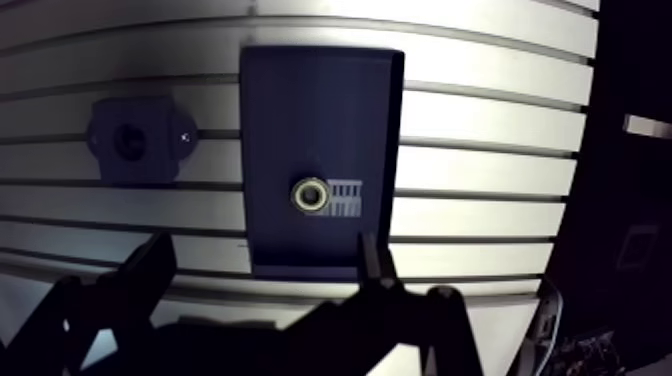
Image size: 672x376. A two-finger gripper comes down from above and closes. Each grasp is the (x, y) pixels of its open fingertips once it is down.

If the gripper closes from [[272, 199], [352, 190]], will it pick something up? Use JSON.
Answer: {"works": true}

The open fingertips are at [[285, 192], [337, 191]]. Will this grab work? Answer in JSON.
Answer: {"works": true}

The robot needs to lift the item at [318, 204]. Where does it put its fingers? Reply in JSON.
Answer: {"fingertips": [[281, 193], [342, 195]]}

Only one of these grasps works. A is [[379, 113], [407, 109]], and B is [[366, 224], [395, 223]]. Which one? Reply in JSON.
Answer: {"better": "A", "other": "off_balance"}

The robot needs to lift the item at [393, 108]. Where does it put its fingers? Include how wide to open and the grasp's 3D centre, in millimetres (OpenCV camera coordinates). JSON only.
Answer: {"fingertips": [[375, 143], [406, 144]], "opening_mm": 27, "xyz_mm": [50, -46, 322]}

